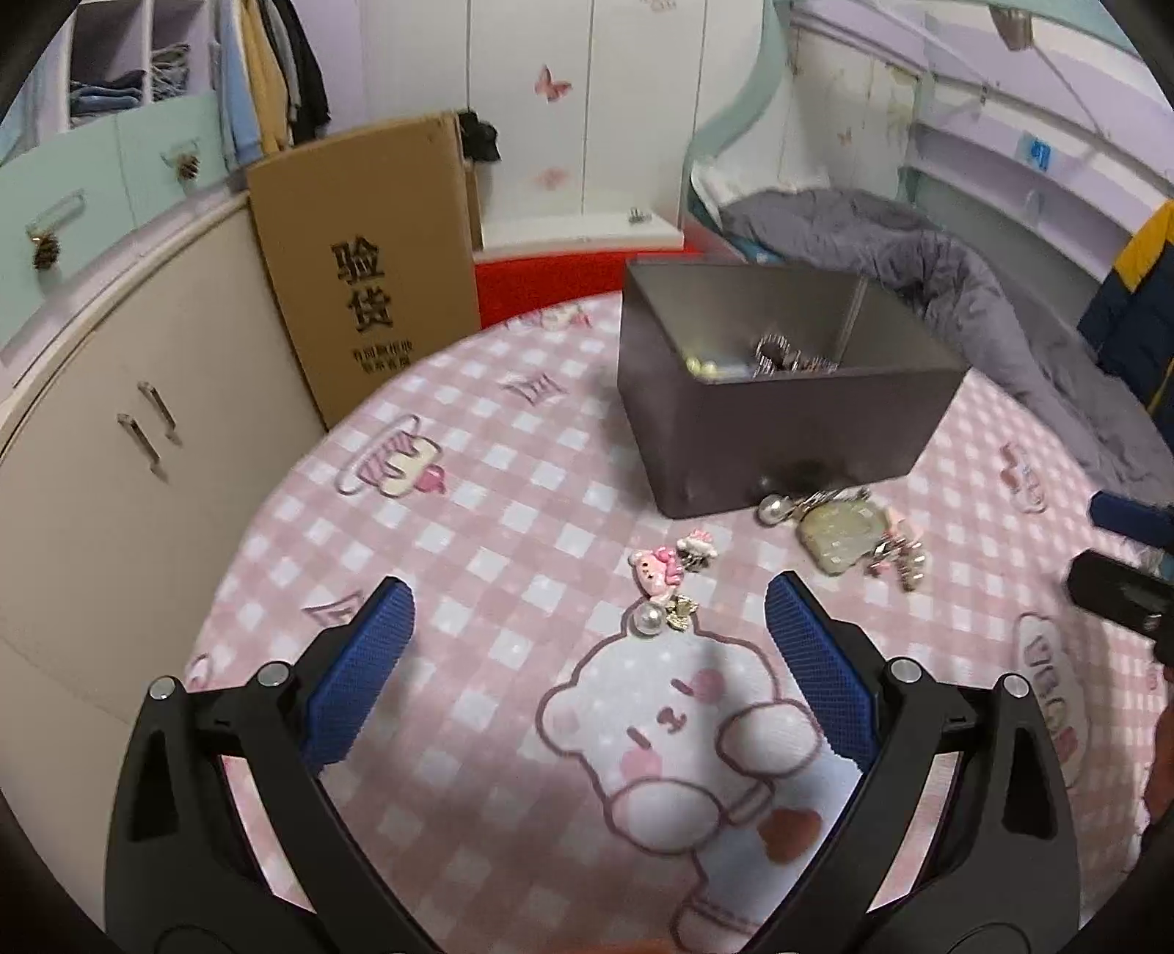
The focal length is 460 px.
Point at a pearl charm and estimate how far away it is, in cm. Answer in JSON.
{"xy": [650, 617], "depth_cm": 14.0}
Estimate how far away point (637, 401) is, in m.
0.194
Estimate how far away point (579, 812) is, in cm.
10.0
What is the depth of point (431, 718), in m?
0.118
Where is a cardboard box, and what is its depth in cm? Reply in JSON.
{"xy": [360, 216], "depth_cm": 72.0}
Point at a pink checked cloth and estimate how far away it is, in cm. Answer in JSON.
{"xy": [548, 780], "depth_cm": 10.6}
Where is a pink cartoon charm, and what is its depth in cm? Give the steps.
Pixel: (658, 568)
Edge pixels: (638, 583), (681, 566)
Size in pixels = √((681 − 638)² + (583 − 566)²) = 46 px
Physical size ≈ 1.6 cm
Distance from the camera = focal length × physical size / size in pixels = 460 × 1.6 / 46 = 16.0 cm
